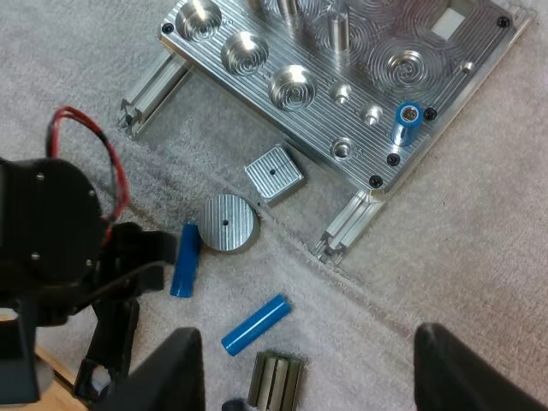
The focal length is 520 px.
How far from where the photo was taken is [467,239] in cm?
44.4

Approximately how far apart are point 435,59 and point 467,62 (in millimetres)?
24

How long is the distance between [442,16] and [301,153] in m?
0.160

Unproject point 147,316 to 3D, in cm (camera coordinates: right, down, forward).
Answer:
(-11.8, 9.2, 46.6)

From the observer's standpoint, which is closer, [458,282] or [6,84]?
[458,282]

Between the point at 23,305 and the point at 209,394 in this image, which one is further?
the point at 209,394

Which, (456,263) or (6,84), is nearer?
(456,263)

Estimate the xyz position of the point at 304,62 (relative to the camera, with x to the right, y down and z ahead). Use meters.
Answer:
(0.019, -0.124, 0.430)

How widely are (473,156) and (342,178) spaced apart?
0.402 feet

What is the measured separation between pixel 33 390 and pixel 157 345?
172 mm

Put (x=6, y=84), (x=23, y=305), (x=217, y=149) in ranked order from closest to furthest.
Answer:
(x=23, y=305) → (x=217, y=149) → (x=6, y=84)

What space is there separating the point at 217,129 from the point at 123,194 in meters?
0.107

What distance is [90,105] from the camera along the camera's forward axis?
0.510 metres

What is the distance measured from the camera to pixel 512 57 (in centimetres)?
46.6

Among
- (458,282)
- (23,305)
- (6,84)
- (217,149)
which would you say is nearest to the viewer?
(23,305)

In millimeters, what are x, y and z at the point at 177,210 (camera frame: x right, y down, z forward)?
(-95, -3, 481)

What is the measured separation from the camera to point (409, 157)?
1.326ft

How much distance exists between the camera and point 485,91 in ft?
1.522

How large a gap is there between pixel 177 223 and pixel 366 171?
18.2 centimetres

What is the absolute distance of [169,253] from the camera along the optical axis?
35.8 cm

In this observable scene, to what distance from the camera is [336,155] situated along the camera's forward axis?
0.413 metres

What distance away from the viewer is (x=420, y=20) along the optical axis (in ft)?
1.389

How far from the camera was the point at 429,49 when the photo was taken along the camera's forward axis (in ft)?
1.371
